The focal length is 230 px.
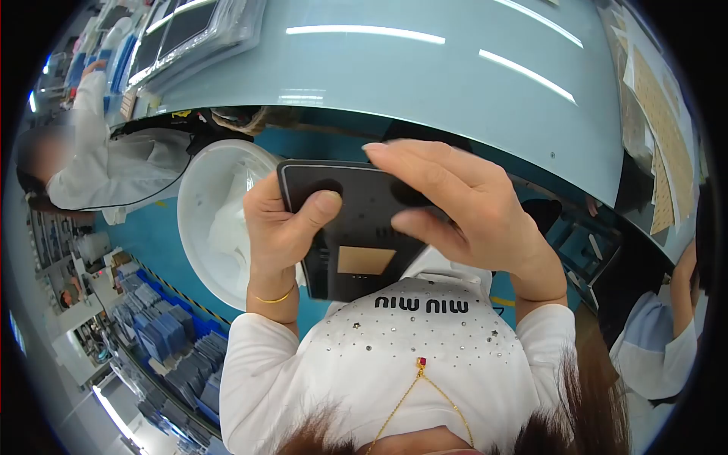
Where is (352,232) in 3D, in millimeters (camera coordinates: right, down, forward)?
(-9, -6, 312)

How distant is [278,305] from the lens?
0.285m

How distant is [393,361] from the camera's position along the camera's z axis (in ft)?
0.618

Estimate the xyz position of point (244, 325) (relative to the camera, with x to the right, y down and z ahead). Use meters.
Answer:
(-0.148, 0.115, 0.261)

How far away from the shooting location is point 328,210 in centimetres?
15.5

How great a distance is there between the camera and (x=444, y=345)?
201 millimetres

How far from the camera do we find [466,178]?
0.407 ft

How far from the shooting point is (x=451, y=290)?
254 millimetres

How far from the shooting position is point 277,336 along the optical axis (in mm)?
273

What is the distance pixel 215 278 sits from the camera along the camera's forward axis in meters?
0.702

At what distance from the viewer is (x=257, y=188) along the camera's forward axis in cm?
15.2

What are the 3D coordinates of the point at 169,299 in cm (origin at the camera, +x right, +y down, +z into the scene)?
(-181.8, 60.6, 163.0)
